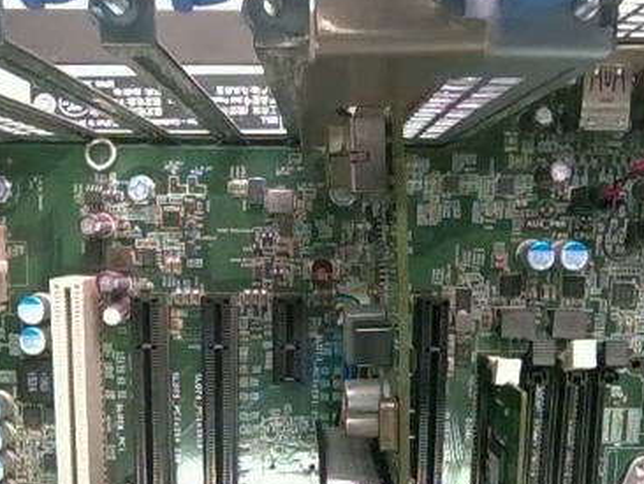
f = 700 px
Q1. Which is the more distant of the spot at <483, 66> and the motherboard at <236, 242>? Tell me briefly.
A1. The motherboard at <236, 242> lies farther out.

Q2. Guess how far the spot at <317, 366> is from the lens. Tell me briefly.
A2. The spot at <317, 366> sits about 204 mm away.

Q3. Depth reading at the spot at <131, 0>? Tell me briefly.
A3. Looks like 93 mm.

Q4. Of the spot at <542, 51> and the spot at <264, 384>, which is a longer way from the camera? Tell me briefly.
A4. I'd go with the spot at <264, 384>.

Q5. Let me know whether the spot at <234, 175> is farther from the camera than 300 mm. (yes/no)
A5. no

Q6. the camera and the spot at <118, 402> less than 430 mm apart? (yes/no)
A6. yes

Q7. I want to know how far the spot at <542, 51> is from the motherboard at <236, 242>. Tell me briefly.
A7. ~124 mm

